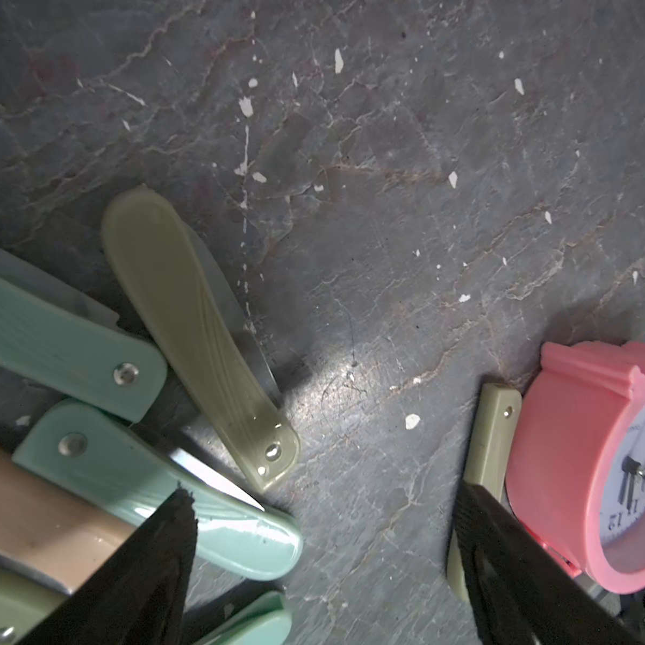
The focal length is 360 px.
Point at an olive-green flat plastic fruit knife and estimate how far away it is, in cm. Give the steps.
Position in the image: (198, 335)
Opposite edges: (167, 358), (242, 312)
Size in the image = √((242 - 167)² + (358 - 312)²) = 88 px
True size ≈ 2.7 cm
Distance = focal length × true size / size in the image = 360 × 2.7 / 88 = 11.0 cm
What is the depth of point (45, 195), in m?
0.098
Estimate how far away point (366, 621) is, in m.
0.163
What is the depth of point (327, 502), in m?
0.146
